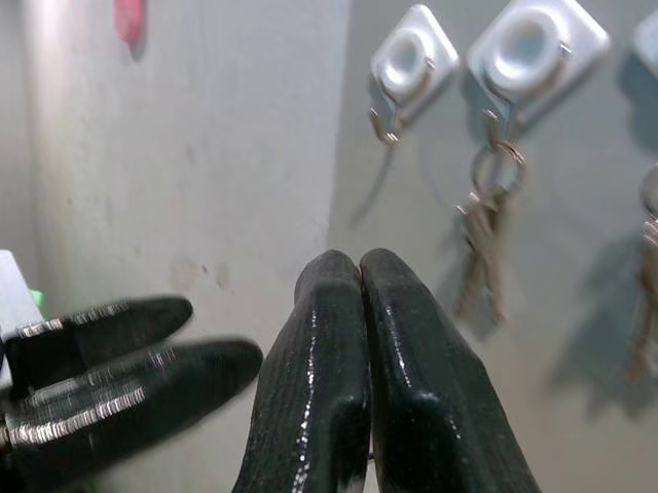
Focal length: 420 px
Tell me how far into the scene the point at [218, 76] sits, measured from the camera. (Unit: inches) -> Maybe 14.9 inches.
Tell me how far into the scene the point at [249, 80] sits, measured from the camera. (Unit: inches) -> Maybe 13.2 inches.
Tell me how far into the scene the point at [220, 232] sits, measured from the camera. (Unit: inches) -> Maybe 15.7 inches.
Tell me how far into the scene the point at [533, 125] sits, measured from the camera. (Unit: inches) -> Maybe 6.3 inches.
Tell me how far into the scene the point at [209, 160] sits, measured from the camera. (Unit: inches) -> Maybe 16.0 inches.
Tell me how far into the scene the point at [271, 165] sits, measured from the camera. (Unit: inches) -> Maybe 12.6 inches.
